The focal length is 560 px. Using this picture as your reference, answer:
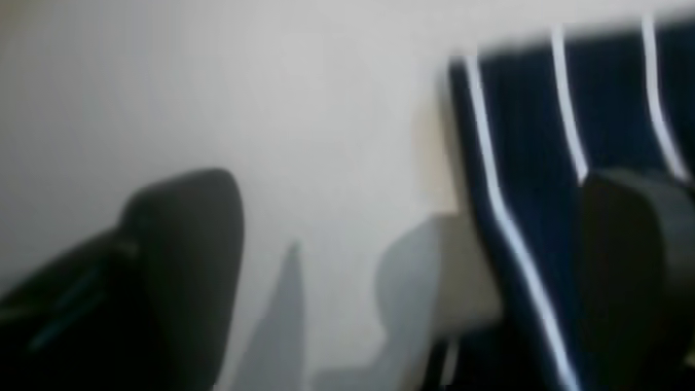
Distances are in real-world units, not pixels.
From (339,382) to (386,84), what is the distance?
0.09m

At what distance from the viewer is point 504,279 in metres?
0.15

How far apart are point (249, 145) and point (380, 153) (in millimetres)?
37

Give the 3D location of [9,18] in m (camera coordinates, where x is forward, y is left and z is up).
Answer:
(0.169, 0.091, 0.048)

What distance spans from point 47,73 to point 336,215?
8.8 centimetres

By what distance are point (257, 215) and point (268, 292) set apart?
2.2cm

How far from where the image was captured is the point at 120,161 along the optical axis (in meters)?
0.17

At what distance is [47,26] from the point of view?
16.9 centimetres

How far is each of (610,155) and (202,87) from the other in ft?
0.39

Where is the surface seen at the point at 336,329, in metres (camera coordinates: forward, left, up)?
(0.157, 0.003, -0.038)

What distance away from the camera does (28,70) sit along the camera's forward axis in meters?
0.17

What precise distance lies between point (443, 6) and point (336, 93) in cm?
3.9

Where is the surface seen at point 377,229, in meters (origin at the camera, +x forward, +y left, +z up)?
(0.158, -0.009, -0.010)

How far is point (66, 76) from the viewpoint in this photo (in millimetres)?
168

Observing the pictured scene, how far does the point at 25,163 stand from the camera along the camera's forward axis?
16.7 cm

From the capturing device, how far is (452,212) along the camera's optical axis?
0.515 ft

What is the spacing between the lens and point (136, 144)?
166 mm

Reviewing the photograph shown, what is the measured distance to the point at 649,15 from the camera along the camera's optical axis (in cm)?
15.5
